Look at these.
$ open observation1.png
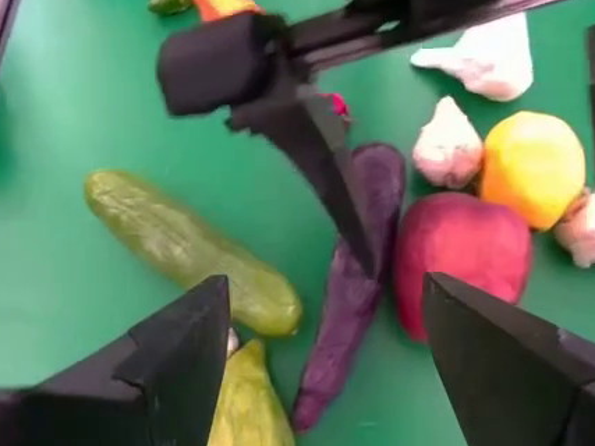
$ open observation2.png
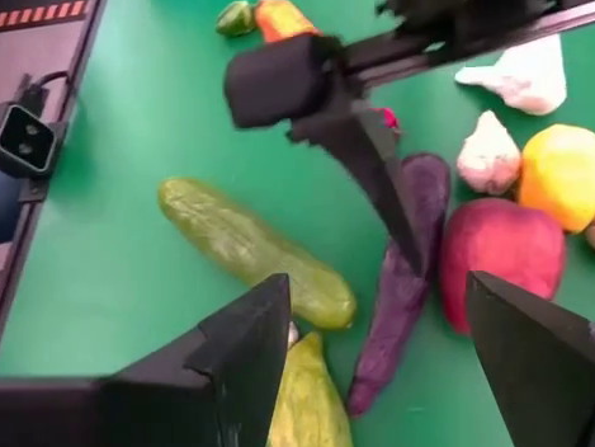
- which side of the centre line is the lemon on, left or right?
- right
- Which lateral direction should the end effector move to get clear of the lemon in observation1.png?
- left
